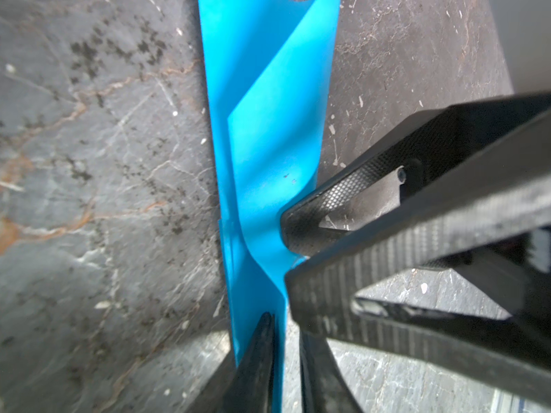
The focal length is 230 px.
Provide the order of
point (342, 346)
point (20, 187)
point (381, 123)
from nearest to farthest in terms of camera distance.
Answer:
point (20, 187)
point (342, 346)
point (381, 123)

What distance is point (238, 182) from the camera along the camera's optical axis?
0.094 m

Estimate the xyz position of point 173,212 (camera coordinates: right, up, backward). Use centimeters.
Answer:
(-3.6, -0.2, -8.5)

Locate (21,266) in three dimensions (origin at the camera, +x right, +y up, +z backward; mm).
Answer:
(-67, -15, -66)

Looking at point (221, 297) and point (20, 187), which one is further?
point (221, 297)

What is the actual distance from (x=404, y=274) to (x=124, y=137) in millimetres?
172

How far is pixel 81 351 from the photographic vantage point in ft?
0.232

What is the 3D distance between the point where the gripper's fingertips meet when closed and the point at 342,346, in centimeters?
4.5

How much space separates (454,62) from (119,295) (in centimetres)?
34.9

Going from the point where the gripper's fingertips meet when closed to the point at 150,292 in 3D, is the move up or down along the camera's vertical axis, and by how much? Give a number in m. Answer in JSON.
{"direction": "up", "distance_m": 0.020}

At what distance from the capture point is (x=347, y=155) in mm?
136

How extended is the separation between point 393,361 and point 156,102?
179 mm

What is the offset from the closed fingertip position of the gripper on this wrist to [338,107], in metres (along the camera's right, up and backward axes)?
(0.033, 0.102, -0.039)

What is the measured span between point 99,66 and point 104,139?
2.3 centimetres

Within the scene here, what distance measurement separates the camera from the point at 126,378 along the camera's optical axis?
0.248ft

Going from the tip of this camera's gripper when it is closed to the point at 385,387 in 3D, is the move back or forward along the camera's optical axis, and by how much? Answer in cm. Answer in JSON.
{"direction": "forward", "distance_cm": 4.0}

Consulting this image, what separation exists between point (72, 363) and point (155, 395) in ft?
0.085

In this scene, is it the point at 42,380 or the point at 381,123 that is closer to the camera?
the point at 42,380

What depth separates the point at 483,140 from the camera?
0.251 ft

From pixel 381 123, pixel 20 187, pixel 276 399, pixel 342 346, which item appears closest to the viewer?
pixel 20 187

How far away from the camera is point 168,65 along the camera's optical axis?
88 millimetres

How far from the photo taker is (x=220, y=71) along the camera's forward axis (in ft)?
0.312

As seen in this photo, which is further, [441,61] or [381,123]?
[441,61]

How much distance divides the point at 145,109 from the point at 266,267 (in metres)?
0.071

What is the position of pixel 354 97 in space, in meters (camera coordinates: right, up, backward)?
(0.051, 0.066, -0.144)

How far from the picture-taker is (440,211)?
0.044 meters

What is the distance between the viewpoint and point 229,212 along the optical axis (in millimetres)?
95
